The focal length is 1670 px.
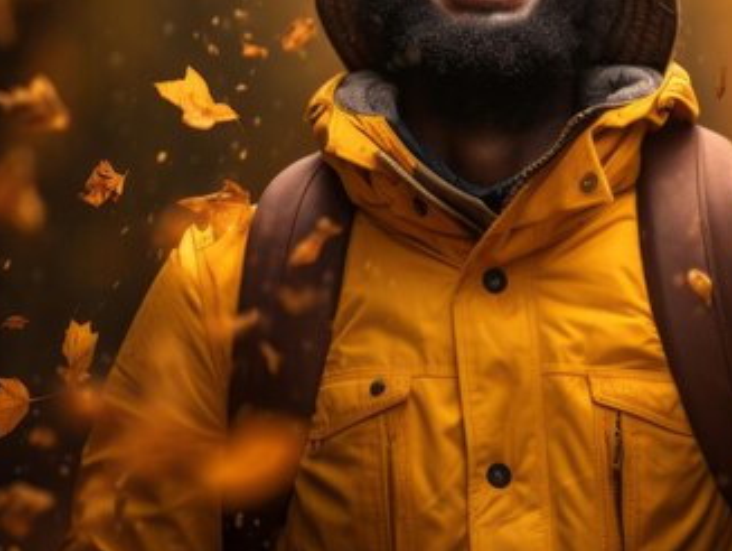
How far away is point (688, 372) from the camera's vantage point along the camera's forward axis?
2994mm

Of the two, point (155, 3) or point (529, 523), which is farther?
point (155, 3)

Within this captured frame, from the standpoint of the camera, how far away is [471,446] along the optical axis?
299 cm

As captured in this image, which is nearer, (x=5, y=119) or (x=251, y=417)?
(x=251, y=417)

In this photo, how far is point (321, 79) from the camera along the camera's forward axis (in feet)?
16.9

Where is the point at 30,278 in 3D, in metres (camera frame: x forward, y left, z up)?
(5.16, 1.01, -0.01)

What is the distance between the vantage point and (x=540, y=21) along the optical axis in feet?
11.2

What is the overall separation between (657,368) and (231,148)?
2413 mm

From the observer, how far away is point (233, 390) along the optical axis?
318 cm

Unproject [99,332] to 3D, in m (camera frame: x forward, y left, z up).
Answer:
(5.11, 0.80, -0.17)

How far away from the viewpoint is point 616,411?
2985 mm

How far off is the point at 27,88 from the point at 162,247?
0.63m

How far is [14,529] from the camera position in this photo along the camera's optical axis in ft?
16.9

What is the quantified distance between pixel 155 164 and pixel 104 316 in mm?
488

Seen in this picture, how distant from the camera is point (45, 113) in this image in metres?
4.93

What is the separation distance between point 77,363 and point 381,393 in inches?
85.2

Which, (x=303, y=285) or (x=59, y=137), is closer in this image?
(x=303, y=285)

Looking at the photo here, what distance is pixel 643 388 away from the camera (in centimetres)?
301

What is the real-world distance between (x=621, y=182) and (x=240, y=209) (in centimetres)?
87

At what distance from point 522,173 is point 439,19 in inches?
18.2

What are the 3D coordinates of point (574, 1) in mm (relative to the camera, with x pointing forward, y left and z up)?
(3480, -438, 578)
